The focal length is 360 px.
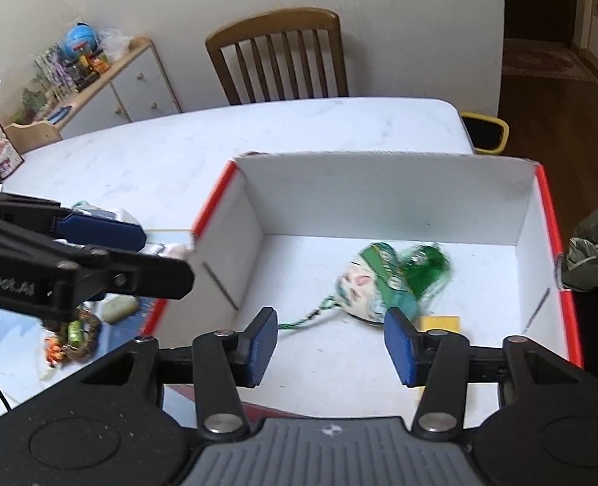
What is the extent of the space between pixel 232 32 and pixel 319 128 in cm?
74.6

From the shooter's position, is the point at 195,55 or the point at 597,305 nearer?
the point at 597,305

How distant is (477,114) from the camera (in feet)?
3.914

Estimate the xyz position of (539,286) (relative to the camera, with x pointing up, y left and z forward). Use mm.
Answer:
(-34, -178, 228)

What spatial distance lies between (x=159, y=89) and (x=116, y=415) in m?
1.466

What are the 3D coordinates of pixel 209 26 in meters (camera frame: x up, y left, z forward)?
(0.776, 0.339, 1.127)

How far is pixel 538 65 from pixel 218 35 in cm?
213.1

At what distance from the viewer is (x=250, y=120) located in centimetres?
59.3

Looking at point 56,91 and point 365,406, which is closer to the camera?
point 365,406

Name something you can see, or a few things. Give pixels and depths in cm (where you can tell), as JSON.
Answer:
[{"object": "beaded ring", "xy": [78, 334]}, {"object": "wooden chair", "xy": [279, 50], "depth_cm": 110.4}, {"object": "small yellow box", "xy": [440, 322]}, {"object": "marble table", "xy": [285, 128], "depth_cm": 54.9}]

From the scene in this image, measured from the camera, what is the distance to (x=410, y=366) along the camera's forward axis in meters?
0.089

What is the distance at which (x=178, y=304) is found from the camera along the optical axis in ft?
0.878

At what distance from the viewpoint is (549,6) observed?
5.910 feet

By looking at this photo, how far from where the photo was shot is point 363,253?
1.040 feet

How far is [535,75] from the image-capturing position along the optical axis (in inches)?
70.89

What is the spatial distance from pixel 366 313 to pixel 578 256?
1.863ft

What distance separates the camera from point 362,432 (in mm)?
55

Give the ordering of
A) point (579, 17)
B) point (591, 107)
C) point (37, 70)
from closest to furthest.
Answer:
point (37, 70)
point (591, 107)
point (579, 17)
